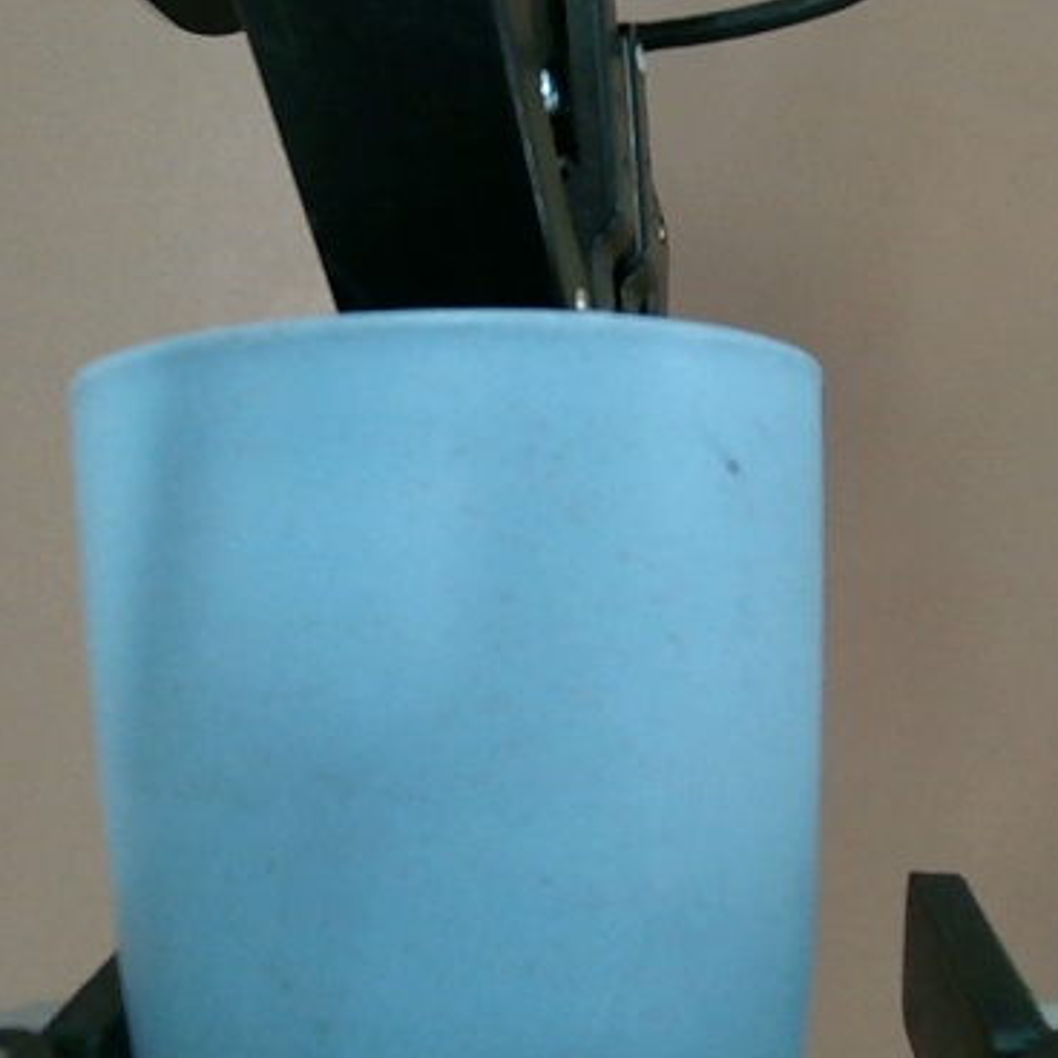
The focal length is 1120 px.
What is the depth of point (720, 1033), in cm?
10.0
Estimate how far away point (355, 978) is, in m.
0.091
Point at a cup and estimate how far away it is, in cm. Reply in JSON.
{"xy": [455, 585], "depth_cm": 9.0}
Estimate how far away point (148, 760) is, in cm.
9.6
